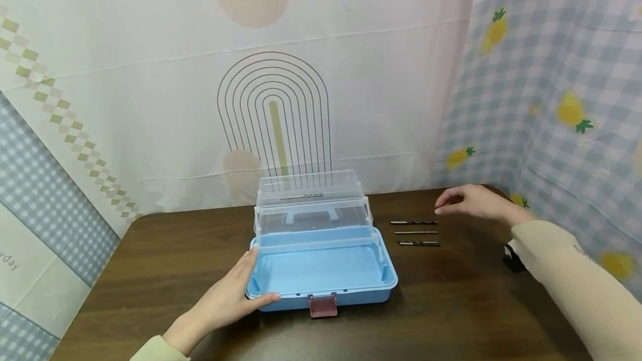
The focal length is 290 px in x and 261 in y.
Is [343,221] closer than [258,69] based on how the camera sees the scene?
No

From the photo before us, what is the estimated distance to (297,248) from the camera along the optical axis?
0.628 meters

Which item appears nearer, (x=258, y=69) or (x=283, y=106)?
(x=258, y=69)

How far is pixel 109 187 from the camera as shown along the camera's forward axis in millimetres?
665

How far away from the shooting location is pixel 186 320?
1.365 ft

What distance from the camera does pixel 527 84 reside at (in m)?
0.645

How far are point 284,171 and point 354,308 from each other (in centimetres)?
37.8

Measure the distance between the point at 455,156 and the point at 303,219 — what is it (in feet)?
1.390

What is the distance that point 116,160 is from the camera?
0.635m

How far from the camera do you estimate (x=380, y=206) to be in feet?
2.565

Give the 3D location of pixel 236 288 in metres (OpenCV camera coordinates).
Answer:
(-0.143, 0.203, 0.477)

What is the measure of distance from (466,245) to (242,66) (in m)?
0.629

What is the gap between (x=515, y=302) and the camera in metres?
0.547

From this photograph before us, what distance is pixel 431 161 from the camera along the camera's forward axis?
753 mm

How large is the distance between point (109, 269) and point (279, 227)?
400mm

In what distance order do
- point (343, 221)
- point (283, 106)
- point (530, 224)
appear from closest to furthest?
point (530, 224) < point (283, 106) < point (343, 221)

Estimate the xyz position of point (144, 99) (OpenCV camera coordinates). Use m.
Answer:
(-0.370, -0.188, 0.565)

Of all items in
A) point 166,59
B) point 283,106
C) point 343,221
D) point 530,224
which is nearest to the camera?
point 530,224

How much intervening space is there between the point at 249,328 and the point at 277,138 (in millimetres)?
438

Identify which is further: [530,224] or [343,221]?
[343,221]

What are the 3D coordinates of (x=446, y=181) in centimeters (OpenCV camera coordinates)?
(33.6, 0.3, 80.2)

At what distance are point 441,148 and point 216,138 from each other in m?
0.544

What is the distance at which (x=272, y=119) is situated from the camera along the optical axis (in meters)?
0.641
